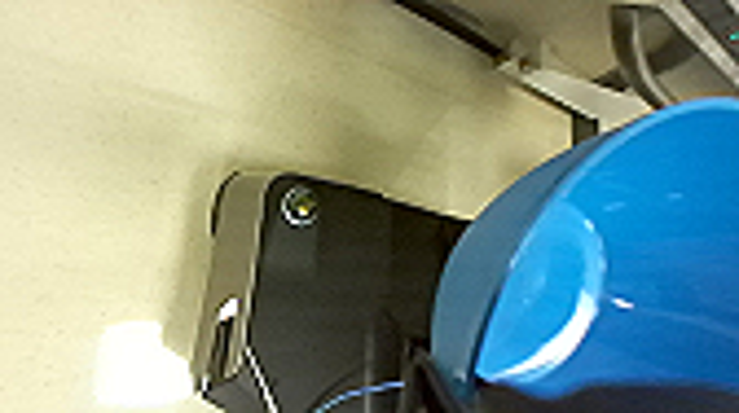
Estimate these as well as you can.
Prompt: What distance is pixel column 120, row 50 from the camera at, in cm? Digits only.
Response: 75.9

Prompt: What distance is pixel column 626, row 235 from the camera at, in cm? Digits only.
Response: 17.7

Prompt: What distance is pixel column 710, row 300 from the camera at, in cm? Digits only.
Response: 17.1

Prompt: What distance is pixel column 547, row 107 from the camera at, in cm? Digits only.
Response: 152.1

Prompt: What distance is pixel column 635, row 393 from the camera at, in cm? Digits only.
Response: 10.3

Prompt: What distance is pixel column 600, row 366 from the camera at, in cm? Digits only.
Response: 18.0

